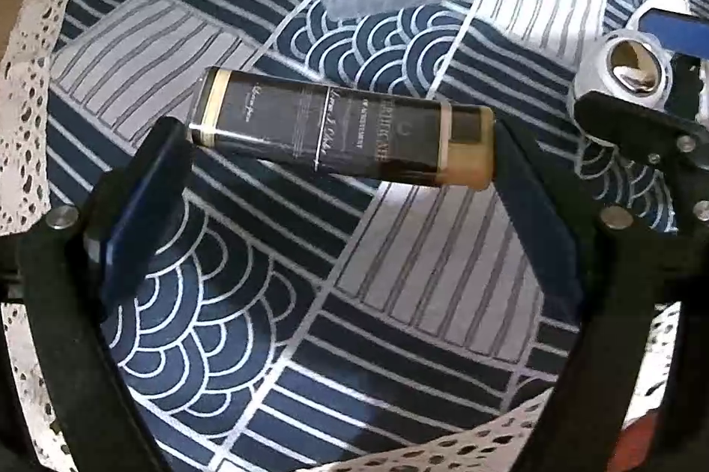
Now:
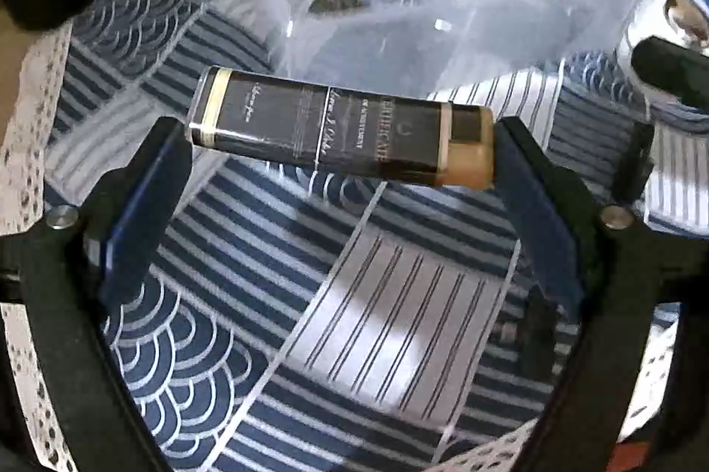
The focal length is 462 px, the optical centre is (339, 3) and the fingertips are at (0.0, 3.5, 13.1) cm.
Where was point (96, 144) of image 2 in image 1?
[109, 47]
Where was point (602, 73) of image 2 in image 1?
out of view
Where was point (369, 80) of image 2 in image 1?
out of view
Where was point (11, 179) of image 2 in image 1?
[12, 92]
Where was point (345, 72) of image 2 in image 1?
out of view
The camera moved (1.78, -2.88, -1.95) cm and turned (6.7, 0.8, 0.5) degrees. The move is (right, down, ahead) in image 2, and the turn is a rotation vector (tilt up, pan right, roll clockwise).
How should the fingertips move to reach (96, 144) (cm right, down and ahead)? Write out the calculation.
Same point in image 1: (109, 47)
Lens distortion: too large to triangulate
Estimated depth ≈ 20.0 cm
Right of the camera ≈ -12.2 cm
Down from the camera ≈ 7.1 cm
Offset = (right, down, depth) − fingertips = (-12.2, 7.1, 20.0) − (0.0, 3.5, 13.1) = (-12.2, 3.6, 6.9) cm
Between the fingers? no
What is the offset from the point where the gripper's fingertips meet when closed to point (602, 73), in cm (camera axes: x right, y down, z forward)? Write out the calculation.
Same point in image 1: out of view, so can't triangulate
Estimated depth ≈ 28.3 cm
Right of the camera ≈ 18.5 cm
Down from the camera ≈ 5.0 cm
Offset = (right, down, depth) − fingertips = (18.5, 5.0, 28.3) − (0.0, 3.5, 13.1) = (18.5, 1.5, 15.2) cm
Between the fingers? no
